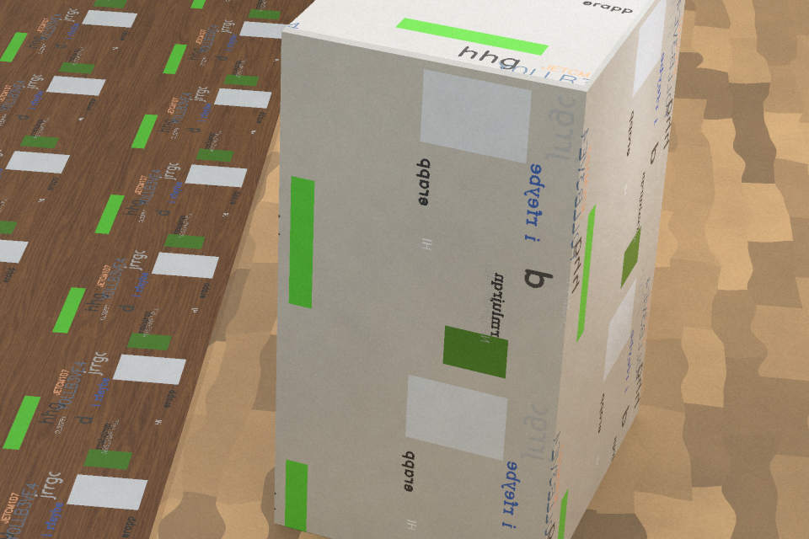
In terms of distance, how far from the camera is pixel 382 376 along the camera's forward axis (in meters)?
0.470

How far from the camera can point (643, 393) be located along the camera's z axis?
0.555 meters

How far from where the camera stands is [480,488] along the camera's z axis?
18.67 inches

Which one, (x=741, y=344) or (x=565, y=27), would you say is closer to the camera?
(x=565, y=27)

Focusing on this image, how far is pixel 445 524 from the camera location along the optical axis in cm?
48.2

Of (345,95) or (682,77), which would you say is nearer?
(345,95)

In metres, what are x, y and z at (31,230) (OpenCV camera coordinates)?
(-0.428, -0.045, 2.543)

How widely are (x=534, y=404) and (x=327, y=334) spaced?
0.154ft

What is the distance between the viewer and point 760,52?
738 millimetres

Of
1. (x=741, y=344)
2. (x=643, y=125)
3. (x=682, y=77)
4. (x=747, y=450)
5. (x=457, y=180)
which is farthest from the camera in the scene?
(x=682, y=77)

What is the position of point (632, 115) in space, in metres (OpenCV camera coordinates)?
(0.048, -0.032, 0.465)

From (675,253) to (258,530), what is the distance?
0.566 feet

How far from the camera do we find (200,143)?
2750 mm

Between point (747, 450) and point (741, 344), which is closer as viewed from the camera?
point (747, 450)

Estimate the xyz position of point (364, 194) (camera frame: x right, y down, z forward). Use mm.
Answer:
(-8, -15, 450)

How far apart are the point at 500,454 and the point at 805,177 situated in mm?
227

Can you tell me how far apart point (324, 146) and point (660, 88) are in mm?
83

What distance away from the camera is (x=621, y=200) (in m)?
0.473

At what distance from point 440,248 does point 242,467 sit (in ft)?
0.321

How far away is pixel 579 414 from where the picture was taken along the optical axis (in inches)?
18.88

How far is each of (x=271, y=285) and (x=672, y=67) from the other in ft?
0.480

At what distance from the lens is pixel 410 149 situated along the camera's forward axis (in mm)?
441

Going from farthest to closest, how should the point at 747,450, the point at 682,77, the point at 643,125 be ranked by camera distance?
the point at 682,77 > the point at 747,450 > the point at 643,125
